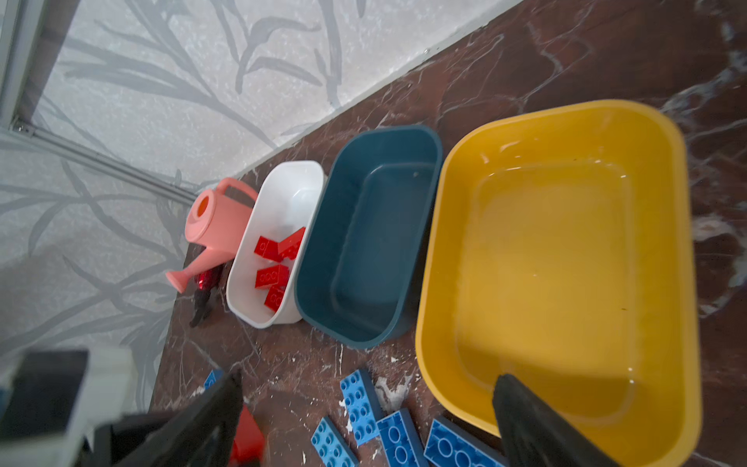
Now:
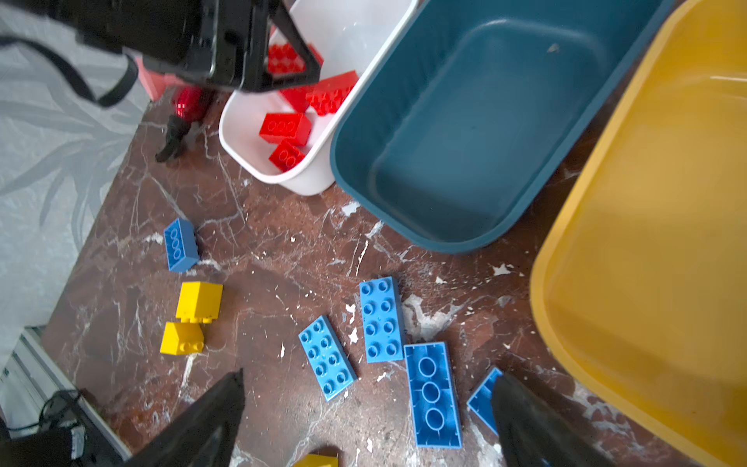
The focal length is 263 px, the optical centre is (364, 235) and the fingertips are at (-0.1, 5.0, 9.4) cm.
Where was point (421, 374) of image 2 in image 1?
[392, 442]
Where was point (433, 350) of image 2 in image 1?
[395, 419]
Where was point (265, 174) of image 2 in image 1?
[258, 321]
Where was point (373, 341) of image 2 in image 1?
[357, 426]
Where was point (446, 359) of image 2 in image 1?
[405, 423]
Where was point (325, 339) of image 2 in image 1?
[328, 436]
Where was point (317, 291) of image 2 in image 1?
[318, 397]
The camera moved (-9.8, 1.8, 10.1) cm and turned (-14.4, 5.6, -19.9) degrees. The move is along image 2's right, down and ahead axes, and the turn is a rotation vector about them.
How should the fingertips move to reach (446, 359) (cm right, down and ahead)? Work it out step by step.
Match in image 1: (405, 423)
Lens distortion: small
With the camera's turn undone = (405, 423) rotated by (14.4, -5.6, 19.9) degrees = (329, 336)
Parallax in x = 329 - 446 = -117 px
Pixels from centre = 329 - 364 = -35 px
Depth = (focal length · move right - pixels from centre · move ahead) / parallax = (263 · (-9.8) - (-35) · 10.1) / (-117) = (-2577.4 - (-353.5)) / (-117) = -2223.9 / (-117) = 19.0 cm
Right of the camera ≈ 6.0 cm
Down from the camera ≈ 8.4 cm
From the fingertips = (right, down, depth) - fingertips = (6.0, 8.4, 19.0) - (-0.1, 5.0, 9.4) = (6.1, 3.4, 9.6) cm
Would the fingertips close on that exact spot? no
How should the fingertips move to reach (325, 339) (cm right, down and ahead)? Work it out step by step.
Match in image 1: (328, 436)
Lens distortion: small, but non-square pixels can throw off triangulation
Depth ≈ 24.7 cm
Right of the camera ≈ -3.7 cm
Down from the camera ≈ 9.1 cm
From the fingertips = (right, down, depth) - fingertips = (-3.7, 9.1, 24.7) - (-0.1, 5.0, 9.4) = (-3.6, 4.1, 15.3) cm
Would the fingertips close on that exact spot? no
